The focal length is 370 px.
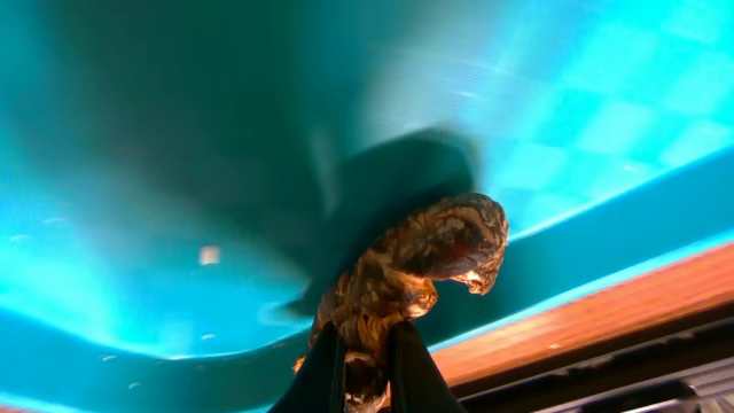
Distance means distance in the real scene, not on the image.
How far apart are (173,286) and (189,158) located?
41 mm

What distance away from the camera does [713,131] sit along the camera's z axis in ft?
0.27

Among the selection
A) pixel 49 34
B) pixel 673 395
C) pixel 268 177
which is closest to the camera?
pixel 49 34

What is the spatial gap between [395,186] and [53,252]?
77 mm

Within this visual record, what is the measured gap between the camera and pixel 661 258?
8.8 cm

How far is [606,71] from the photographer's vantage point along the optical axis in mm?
69

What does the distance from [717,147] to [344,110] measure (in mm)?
88

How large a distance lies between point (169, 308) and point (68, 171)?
0.05 meters

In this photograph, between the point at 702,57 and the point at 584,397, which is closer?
the point at 702,57

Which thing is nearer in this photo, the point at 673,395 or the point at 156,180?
the point at 156,180

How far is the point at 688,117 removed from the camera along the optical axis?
0.08 m

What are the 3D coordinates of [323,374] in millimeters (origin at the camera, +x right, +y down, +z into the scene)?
(-8, 30, 66)

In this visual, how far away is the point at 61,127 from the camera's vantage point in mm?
62

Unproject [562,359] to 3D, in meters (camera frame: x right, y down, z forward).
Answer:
(0.086, 0.068, 0.164)

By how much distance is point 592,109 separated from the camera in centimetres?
7.4

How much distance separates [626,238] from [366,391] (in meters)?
0.07

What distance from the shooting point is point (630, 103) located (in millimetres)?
75

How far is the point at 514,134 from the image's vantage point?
3.00 inches

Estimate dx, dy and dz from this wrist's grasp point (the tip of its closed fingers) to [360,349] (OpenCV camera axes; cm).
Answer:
(-0.1, -0.4, -1.7)

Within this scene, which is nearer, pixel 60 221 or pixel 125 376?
pixel 60 221

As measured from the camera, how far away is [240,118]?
0.216 ft

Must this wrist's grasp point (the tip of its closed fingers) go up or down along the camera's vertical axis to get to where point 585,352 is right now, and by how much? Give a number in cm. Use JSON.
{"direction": "down", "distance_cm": 3.0}

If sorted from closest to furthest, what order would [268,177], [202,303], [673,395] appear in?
1. [268,177]
2. [202,303]
3. [673,395]

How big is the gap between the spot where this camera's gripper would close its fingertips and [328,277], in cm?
1.9

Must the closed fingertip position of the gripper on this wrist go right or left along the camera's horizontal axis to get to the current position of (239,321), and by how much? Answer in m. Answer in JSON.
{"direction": "left", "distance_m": 0.037}

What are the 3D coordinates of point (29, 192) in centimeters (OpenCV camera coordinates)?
(-6.4, -0.3, 7.0)

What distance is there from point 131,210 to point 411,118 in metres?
0.06
